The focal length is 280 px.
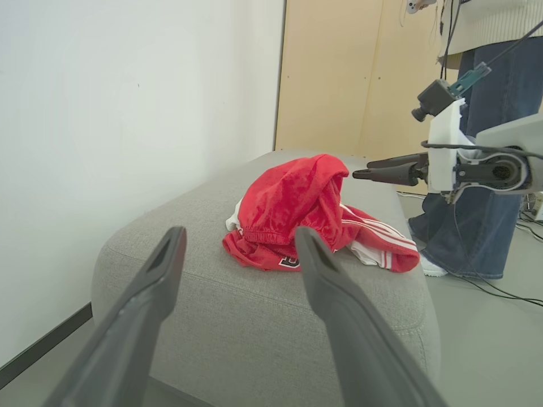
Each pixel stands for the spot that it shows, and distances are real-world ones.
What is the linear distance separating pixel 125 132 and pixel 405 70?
164.7 cm

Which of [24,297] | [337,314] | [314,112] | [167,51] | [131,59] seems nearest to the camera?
[337,314]

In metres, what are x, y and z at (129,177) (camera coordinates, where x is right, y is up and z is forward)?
(-0.398, 0.073, 0.744)

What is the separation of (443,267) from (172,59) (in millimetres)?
1115

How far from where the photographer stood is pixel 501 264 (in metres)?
0.963

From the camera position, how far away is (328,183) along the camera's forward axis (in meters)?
0.362

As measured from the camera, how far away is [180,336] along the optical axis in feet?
1.264

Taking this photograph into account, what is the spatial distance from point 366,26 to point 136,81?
151.5 cm

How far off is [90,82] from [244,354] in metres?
0.627

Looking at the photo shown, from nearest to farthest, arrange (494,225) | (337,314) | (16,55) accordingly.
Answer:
1. (337,314)
2. (16,55)
3. (494,225)

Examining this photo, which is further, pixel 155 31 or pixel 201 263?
pixel 155 31

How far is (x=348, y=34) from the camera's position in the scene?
1.677 meters

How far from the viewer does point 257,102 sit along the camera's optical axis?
157.1 cm

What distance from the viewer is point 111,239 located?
1.500ft

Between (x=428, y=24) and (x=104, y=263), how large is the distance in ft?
6.429

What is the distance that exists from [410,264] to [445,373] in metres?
0.440

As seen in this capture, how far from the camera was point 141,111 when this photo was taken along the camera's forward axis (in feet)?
2.394

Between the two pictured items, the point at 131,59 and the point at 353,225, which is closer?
the point at 353,225

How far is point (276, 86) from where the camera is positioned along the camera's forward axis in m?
1.840

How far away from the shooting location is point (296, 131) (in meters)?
1.925

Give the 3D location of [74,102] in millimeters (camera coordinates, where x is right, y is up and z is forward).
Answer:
(-419, 217, 542)

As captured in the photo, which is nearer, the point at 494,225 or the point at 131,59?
the point at 131,59

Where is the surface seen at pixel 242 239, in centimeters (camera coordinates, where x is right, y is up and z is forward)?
(-4.0, -5.0, 38.7)
